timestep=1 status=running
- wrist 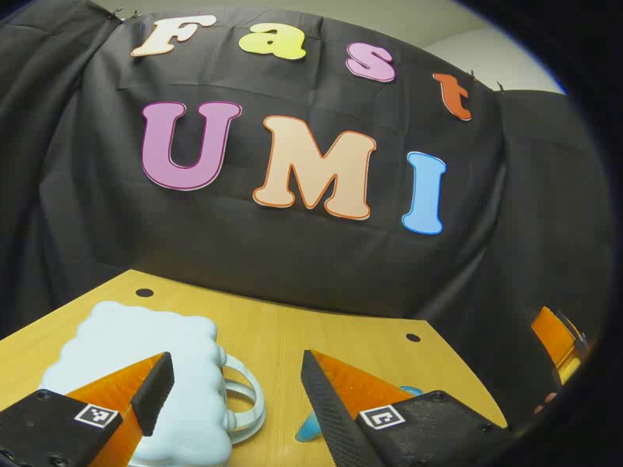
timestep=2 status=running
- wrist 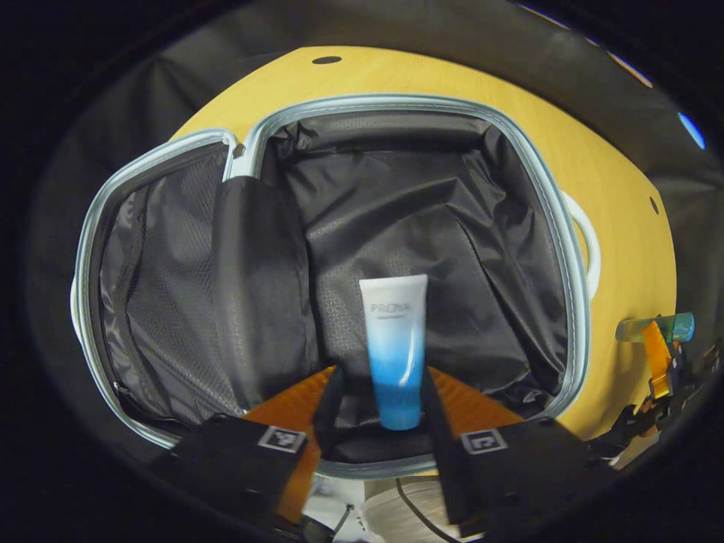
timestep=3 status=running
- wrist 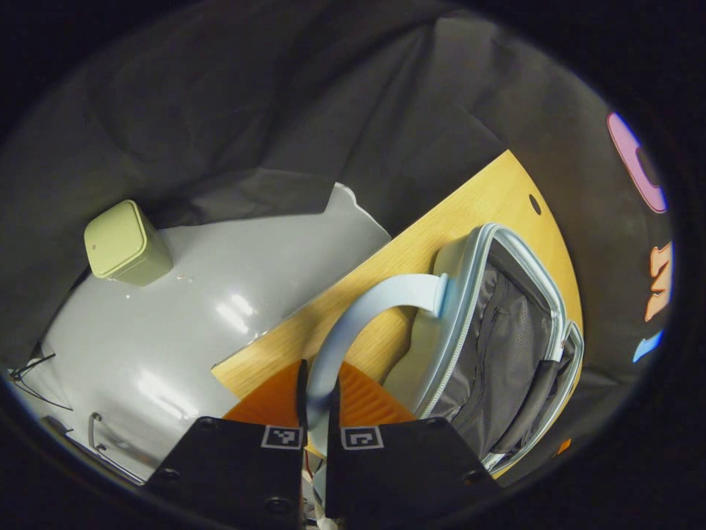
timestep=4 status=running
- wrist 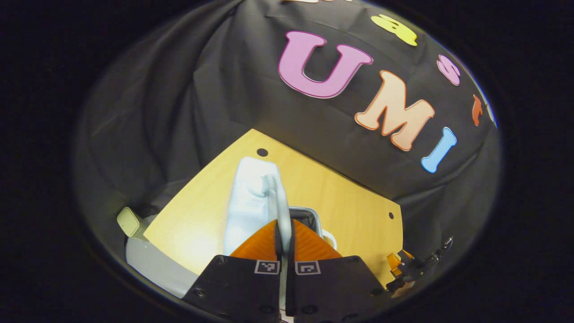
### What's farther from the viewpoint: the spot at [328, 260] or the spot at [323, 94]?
The spot at [323, 94]

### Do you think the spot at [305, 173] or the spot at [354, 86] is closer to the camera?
The spot at [354, 86]

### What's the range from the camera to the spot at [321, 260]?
6.7 cm

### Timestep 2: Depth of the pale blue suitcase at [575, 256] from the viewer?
12.9 cm

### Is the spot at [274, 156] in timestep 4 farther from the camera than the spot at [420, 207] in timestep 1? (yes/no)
No

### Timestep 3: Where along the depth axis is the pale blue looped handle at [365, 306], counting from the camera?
12.7 cm

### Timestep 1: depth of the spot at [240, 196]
66.0 cm

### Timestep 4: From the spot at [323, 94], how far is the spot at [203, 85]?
59.9 cm

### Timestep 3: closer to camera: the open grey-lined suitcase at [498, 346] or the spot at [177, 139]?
The open grey-lined suitcase at [498, 346]

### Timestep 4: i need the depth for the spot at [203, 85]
54.5 cm

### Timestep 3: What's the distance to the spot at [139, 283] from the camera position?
54.9 cm

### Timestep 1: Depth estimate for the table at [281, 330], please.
57.5 cm

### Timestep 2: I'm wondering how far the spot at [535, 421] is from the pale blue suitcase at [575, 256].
14.4 cm

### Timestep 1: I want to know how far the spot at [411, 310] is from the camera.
83.1 cm

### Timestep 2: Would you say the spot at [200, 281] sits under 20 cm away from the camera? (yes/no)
Yes

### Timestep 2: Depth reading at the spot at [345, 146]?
19.4 cm

